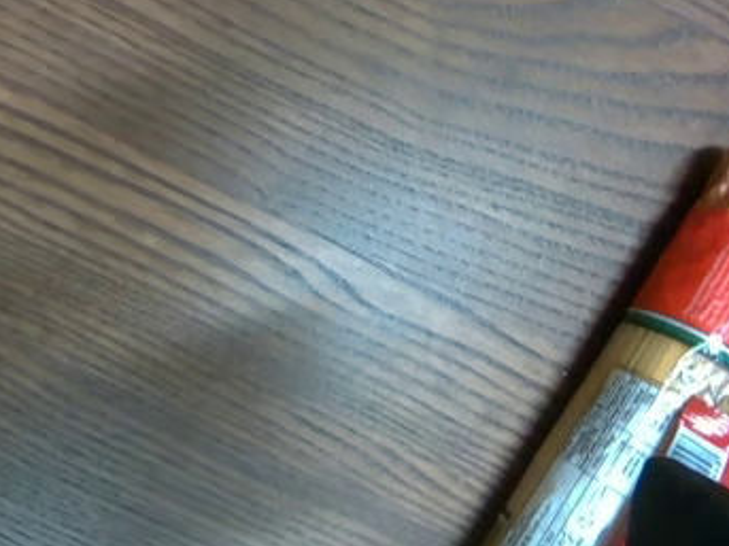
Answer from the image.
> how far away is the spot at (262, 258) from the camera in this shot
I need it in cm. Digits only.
22.1
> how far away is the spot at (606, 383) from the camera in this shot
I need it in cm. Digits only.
22.9
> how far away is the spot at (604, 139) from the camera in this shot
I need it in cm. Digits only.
24.7
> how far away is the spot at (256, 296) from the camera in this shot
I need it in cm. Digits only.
22.1
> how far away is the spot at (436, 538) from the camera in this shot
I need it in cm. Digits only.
23.7
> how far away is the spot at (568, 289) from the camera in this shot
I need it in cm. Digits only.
24.5
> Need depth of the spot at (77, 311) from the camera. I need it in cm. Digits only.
20.8
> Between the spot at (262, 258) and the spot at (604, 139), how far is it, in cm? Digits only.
12.3
